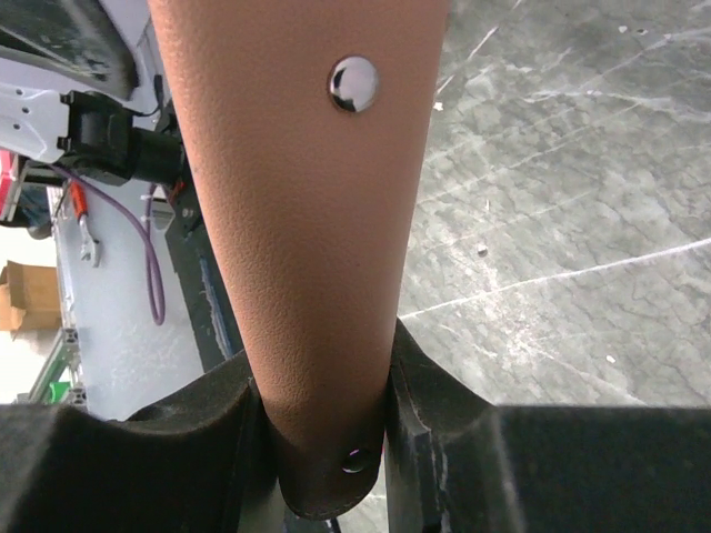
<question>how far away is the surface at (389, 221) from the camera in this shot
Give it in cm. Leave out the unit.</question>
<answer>7.1</answer>
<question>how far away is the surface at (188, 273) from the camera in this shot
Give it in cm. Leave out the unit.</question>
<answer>58.3</answer>
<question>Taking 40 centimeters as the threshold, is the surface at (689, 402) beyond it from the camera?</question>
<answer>no</answer>
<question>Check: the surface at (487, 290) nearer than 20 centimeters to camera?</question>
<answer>no</answer>
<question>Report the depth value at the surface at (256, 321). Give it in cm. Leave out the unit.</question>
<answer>7.6</answer>
